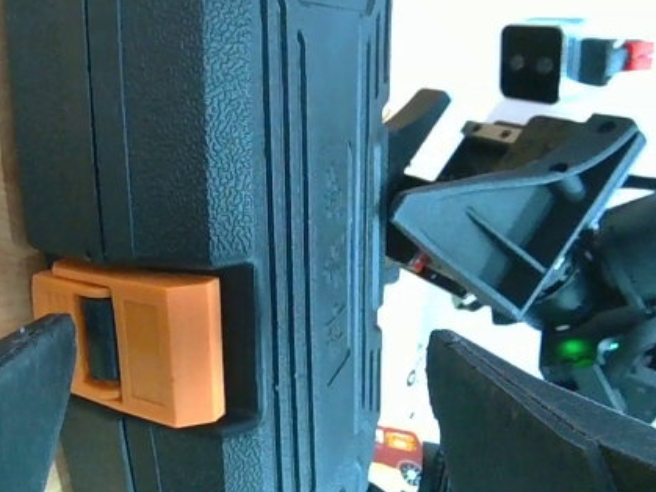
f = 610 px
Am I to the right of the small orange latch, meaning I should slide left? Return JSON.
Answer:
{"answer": true}
